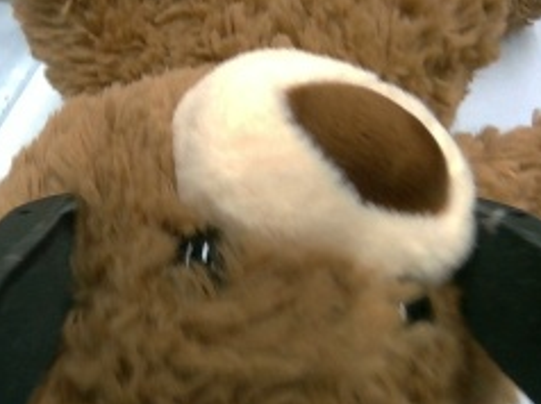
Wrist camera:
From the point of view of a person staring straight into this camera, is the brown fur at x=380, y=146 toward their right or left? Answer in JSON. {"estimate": "left"}
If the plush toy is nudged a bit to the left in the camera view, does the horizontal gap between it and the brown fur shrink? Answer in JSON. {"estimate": "no"}
